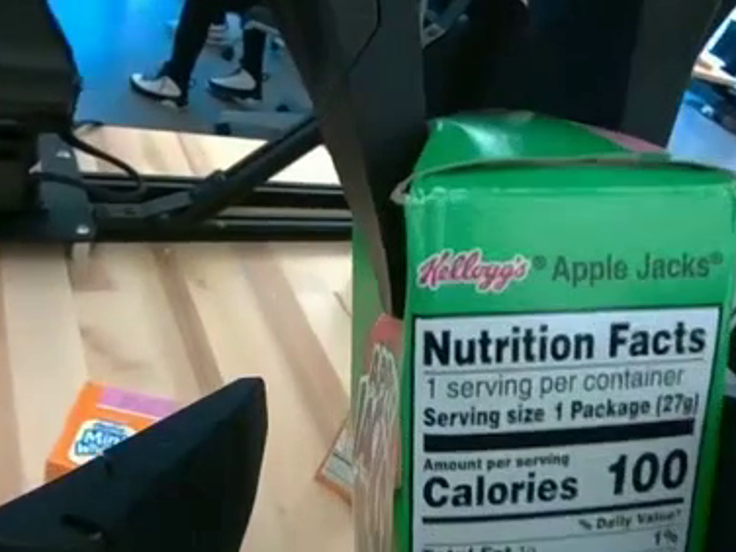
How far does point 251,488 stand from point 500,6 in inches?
22.77

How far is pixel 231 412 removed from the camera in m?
0.090

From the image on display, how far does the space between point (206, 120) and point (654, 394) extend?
7.221 ft

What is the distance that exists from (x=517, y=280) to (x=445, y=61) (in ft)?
1.923

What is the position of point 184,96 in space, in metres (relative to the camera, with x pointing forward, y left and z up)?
(2.194, 0.626, 0.612)

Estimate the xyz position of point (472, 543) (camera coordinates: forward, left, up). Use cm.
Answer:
(7.8, -1.3, -3.3)

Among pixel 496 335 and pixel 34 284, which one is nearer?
pixel 496 335

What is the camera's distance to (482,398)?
7.4 centimetres

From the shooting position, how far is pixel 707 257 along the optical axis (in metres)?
0.071

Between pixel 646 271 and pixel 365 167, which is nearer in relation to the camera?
pixel 646 271

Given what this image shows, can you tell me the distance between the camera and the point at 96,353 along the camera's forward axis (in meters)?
0.427

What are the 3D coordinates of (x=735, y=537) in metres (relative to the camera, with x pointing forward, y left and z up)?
(0.076, -0.046, -0.033)

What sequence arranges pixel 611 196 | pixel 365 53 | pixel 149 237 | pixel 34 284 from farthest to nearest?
pixel 149 237 → pixel 34 284 → pixel 365 53 → pixel 611 196

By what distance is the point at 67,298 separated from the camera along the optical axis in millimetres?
452

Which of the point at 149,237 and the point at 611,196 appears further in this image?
the point at 149,237

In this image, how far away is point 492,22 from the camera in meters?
0.590

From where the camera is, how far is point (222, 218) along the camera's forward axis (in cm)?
57.0

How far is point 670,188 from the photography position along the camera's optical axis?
69mm

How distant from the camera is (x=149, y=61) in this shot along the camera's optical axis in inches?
90.73

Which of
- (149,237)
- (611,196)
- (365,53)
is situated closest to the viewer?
(611,196)

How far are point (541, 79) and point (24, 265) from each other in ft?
1.450

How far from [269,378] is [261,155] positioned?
195 millimetres
